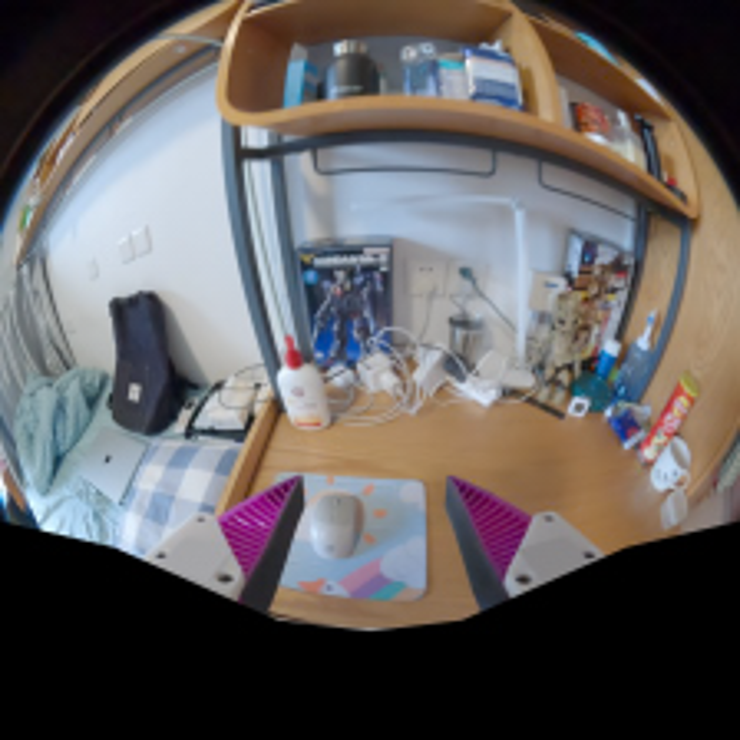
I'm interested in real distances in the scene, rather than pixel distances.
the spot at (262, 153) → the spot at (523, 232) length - 49.5 cm
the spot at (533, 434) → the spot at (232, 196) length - 68.0 cm
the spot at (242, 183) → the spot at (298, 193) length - 22.1 cm
